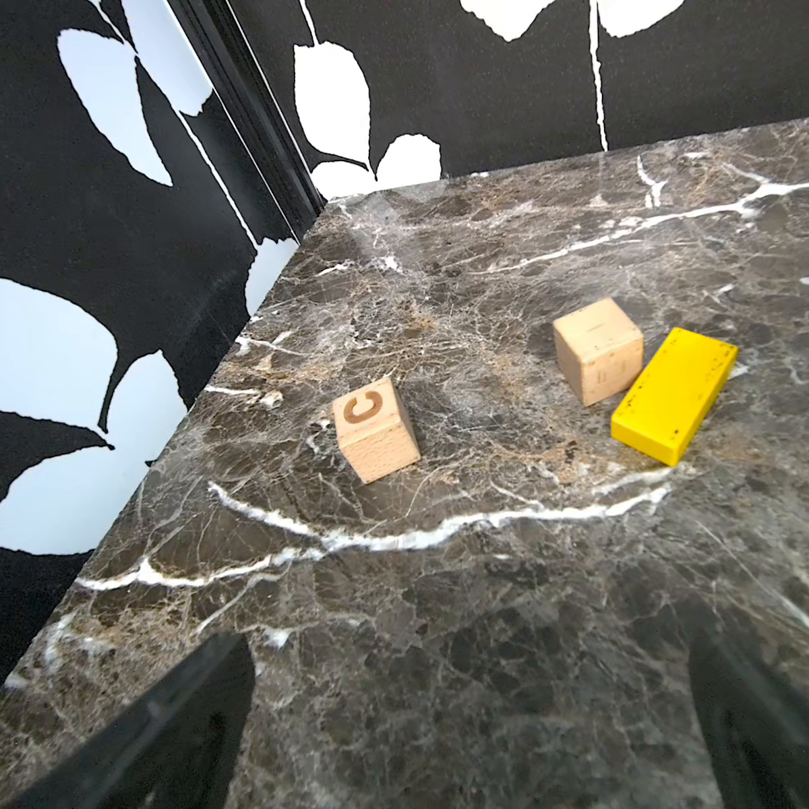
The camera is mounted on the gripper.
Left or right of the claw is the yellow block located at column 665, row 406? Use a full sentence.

To bring the tool in line with the yellow block located at column 665, row 406, nudge it right.

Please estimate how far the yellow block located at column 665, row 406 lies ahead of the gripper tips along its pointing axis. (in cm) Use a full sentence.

Along the tool axis, the yellow block located at column 665, row 406 sits beyond the tool tip by 10.1 centimeters.

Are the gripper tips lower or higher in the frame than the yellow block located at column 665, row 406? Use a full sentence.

The gripper tips are lower in the frame.

